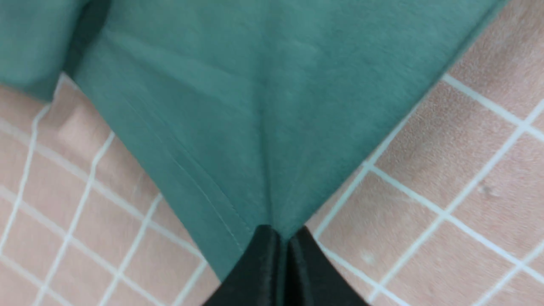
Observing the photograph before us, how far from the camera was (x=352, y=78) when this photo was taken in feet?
0.52

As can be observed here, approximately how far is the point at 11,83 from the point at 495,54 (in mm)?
211

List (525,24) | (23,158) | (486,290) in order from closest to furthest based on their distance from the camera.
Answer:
(525,24), (486,290), (23,158)

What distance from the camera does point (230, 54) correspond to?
0.566 feet

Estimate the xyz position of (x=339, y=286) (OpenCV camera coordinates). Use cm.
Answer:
(1.4, 2.7, 8.1)

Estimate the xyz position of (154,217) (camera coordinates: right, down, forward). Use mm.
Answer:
(-64, 32, 208)

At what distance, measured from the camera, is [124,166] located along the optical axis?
20.4cm

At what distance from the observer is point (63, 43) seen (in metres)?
0.18

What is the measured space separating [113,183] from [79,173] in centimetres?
2.2

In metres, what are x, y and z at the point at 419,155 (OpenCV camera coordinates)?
(0.062, -0.001, 0.164)

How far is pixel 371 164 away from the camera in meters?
0.17

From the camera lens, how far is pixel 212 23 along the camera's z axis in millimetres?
170

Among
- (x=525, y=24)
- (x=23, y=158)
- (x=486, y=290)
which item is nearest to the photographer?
(x=525, y=24)

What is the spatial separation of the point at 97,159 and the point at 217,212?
0.07 metres

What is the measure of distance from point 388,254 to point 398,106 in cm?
7.1

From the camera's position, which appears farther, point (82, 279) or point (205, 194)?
point (82, 279)

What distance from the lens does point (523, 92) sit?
14.7 centimetres

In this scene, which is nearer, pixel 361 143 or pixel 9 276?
pixel 361 143

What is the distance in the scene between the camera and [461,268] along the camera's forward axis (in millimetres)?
174

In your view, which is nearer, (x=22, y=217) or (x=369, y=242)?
(x=369, y=242)

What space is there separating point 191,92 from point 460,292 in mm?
155

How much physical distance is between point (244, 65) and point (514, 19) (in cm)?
10.7

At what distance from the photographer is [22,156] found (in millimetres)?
221
